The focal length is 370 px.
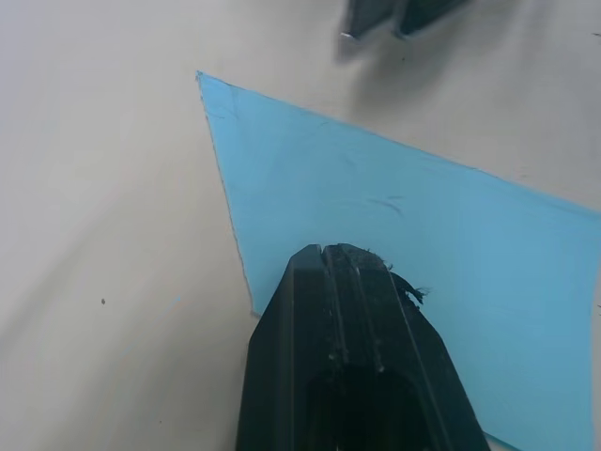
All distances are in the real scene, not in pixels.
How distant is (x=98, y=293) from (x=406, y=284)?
84 mm

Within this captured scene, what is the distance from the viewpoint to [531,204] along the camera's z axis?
0.361 ft

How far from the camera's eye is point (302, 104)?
0.422ft

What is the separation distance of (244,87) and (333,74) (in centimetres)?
3.3

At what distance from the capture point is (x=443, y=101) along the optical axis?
0.129 m

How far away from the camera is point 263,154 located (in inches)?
4.65

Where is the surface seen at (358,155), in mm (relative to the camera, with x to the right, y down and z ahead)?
(18, -22, 118)

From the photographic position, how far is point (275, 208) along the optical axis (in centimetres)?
10.9

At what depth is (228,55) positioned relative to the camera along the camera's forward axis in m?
0.144

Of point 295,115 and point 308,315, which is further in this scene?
point 295,115

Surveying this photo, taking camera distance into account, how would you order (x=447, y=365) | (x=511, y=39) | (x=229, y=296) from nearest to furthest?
1. (x=447, y=365)
2. (x=229, y=296)
3. (x=511, y=39)

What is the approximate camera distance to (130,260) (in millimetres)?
105

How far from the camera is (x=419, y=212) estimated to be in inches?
4.27

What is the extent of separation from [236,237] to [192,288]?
0.019 m

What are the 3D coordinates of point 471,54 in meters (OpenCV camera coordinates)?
(0.065, -0.065, 0.139)

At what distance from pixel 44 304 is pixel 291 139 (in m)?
0.086

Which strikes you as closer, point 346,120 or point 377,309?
point 377,309

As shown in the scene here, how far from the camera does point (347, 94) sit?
0.132 m

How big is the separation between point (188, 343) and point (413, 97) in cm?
10.8

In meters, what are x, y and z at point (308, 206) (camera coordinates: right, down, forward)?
(0.002, -0.005, 0.109)

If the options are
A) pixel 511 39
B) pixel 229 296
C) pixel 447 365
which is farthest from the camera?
pixel 511 39

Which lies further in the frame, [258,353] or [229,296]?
[229,296]

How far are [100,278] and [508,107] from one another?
142mm
